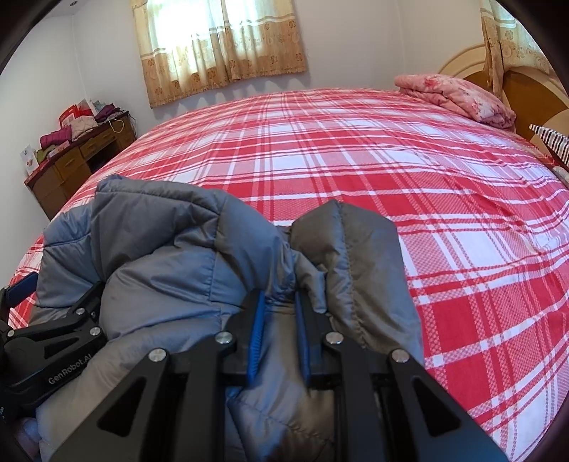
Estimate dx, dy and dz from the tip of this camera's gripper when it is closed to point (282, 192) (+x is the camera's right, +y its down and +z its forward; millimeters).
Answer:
(4, -90, 101)

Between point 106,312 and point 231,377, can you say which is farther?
point 106,312

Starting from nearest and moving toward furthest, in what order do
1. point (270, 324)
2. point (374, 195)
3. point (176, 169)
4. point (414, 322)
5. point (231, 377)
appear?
1. point (231, 377)
2. point (414, 322)
3. point (270, 324)
4. point (374, 195)
5. point (176, 169)

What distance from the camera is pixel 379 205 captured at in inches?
7.54

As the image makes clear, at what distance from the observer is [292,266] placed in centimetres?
12.2

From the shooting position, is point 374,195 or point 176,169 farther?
point 176,169

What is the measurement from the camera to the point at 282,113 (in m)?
0.521

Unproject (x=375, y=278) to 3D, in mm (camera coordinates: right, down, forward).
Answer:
(48, 18, 100)

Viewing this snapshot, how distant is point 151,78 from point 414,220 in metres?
2.339

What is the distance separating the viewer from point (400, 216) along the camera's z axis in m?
0.175

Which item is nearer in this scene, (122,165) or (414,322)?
(414,322)

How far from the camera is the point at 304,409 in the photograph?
77mm

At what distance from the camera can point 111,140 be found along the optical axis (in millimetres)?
1417

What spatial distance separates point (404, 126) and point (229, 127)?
41.6 centimetres

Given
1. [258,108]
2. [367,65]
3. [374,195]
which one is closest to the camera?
[374,195]

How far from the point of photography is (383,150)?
0.278m

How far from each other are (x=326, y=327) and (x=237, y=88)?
2.127 meters

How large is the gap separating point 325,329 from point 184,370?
57mm

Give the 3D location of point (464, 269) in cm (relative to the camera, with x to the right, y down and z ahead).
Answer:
(14.5, 2.1, 12.3)

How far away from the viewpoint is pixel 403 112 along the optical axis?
0.460 m

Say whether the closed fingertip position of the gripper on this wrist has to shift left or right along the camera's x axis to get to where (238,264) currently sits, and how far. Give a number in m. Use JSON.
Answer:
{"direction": "left", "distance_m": 0.022}

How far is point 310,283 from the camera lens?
0.367ft

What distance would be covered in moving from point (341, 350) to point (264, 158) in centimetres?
29.0

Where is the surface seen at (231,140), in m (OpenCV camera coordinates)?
(-0.092, -0.206, 0.398)

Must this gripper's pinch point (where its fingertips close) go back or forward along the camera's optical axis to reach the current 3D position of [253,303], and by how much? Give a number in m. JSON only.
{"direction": "back", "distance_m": 0.031}

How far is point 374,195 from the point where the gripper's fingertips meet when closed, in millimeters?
149
